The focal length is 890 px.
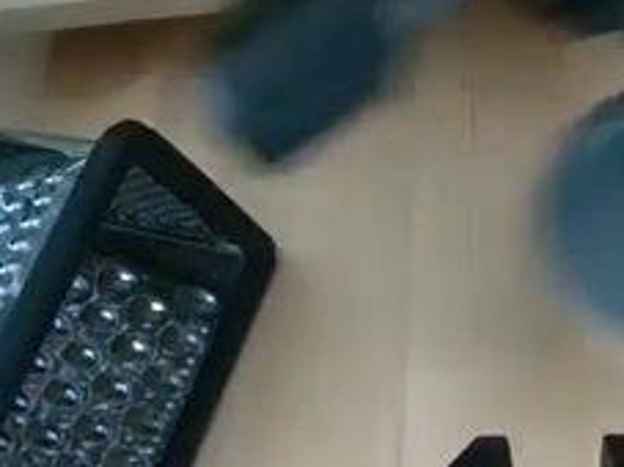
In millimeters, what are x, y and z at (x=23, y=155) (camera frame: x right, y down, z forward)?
(-69, -18, 234)

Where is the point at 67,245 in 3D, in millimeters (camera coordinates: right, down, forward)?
(-54, 3, 214)

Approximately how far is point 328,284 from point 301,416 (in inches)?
1.61

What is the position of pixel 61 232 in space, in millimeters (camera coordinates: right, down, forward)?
(-55, 0, 215)

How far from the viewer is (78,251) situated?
21.5cm

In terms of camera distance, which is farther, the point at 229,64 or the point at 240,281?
the point at 240,281

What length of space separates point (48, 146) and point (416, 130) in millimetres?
110

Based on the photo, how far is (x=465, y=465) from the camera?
9.2 cm

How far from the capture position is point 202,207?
9.66 inches

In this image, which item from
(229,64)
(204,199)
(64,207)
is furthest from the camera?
(204,199)

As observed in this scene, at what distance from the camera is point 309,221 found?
28.5cm

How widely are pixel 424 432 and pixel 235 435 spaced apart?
0.057 metres

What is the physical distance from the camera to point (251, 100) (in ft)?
0.460

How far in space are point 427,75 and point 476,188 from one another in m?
0.045

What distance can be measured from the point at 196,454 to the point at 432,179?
0.355ft

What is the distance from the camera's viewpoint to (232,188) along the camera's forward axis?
300 millimetres

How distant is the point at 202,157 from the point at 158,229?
0.078 metres

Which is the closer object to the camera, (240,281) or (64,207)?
(64,207)

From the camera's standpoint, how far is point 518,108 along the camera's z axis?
0.274m

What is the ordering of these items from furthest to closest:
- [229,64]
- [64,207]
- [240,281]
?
[240,281]
[64,207]
[229,64]

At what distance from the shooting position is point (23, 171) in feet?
0.757

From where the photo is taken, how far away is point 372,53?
139mm
